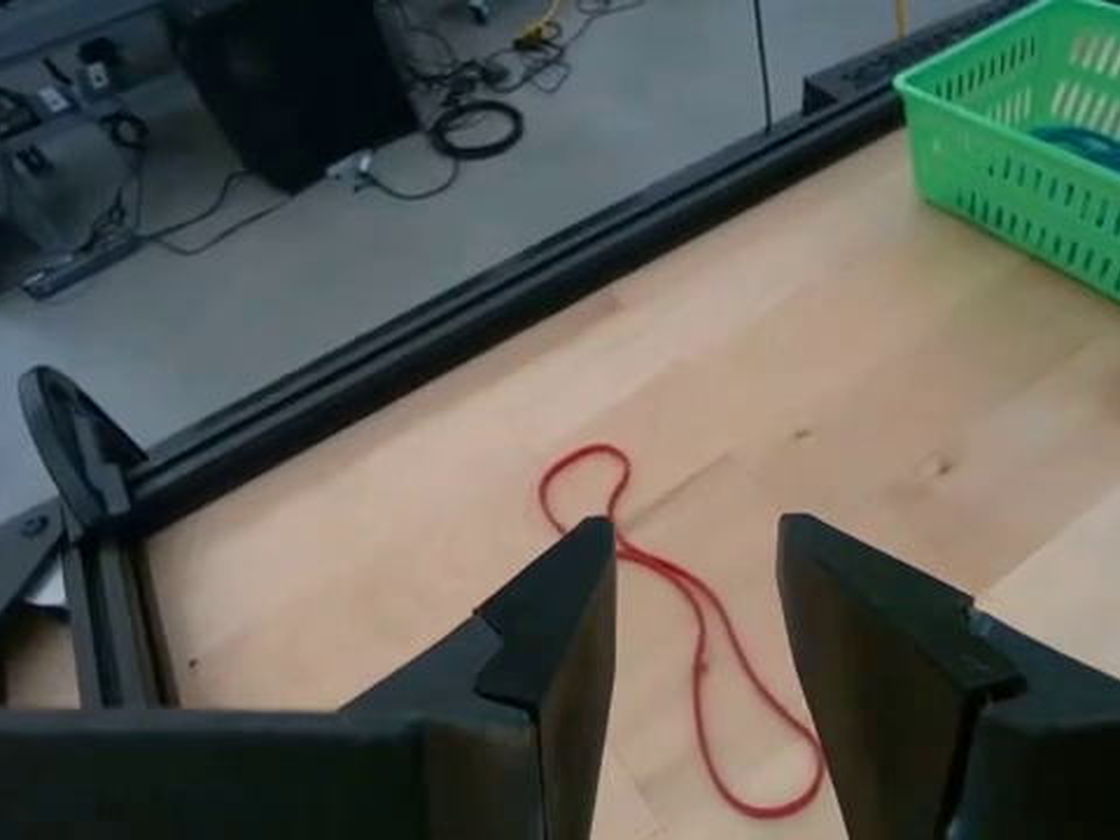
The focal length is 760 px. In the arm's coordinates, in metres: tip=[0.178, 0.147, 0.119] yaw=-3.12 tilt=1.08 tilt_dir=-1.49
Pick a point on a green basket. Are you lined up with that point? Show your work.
Green basket: at (1090, 66)
Spot straight below the gripper: (715, 810)
Gap right in the image ≈ 0.201 m
Gap up in the image ≈ 0.302 m
Image right, in the arm's axes = (cos(yaw), sin(yaw)) = (cos(-3.12), sin(-3.12)) = (-1.000, -0.022)
Image up, in the arm's axes = (-sin(yaw), cos(yaw)) = (0.022, -1.000)
Move = gap right · image right + gap up · image up = 0.201 · (-1.000, -0.022) + 0.302 · (0.022, -1.000) = (-0.194, -0.306) m
New position = tip + move = (0.178, 0.147) + (-0.194, -0.306) = (-0.016, -0.159) m
Length of the move = √((-0.194)² + (-0.306)²) = 0.362 m
Lined up (within 0.02 m)? 0.362 ≥ 0.02, so no
